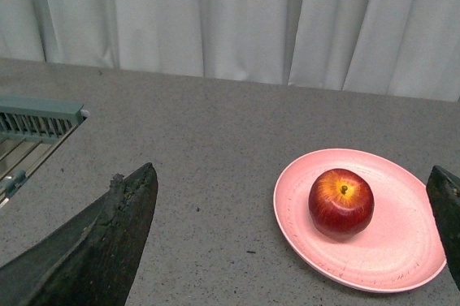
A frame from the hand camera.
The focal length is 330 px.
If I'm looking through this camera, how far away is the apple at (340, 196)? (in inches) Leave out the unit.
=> 15.0
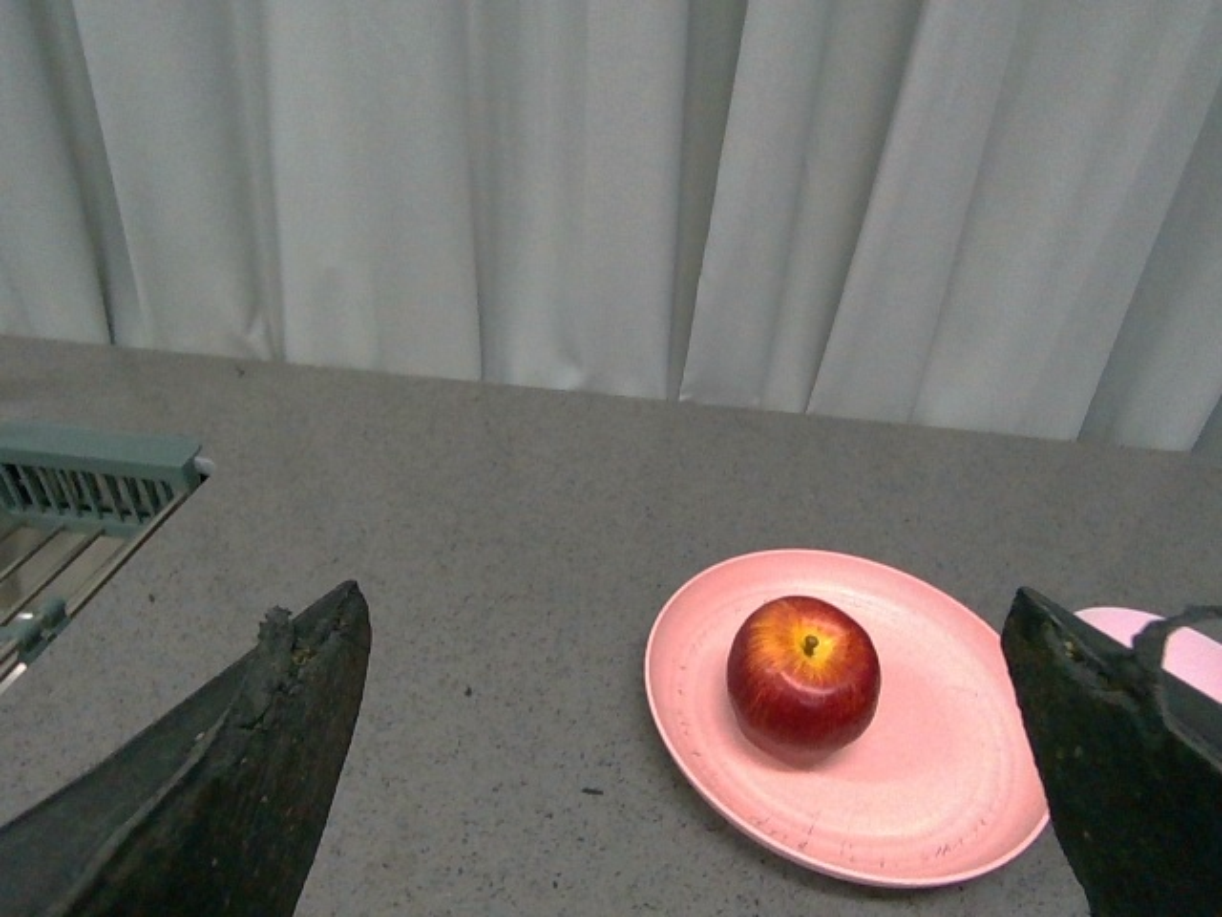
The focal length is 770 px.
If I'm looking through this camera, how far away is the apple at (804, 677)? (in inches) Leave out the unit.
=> 14.9
